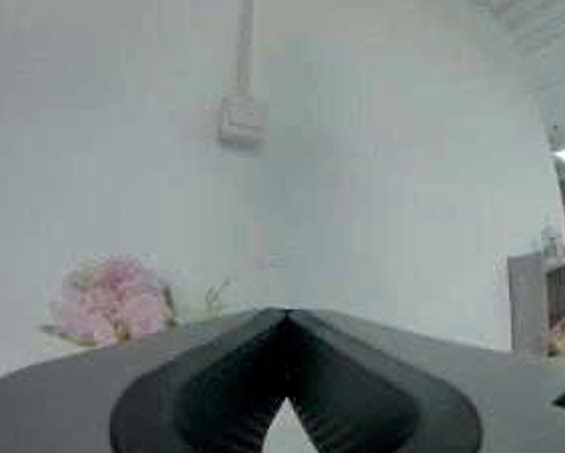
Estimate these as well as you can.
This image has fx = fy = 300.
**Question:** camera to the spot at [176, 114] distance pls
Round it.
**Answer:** 51 centimetres

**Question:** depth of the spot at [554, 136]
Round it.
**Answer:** 334 centimetres

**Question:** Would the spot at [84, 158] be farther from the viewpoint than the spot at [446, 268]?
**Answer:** no

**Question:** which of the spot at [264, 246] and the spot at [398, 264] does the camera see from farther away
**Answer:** the spot at [398, 264]

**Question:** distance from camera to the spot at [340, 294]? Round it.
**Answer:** 64 centimetres

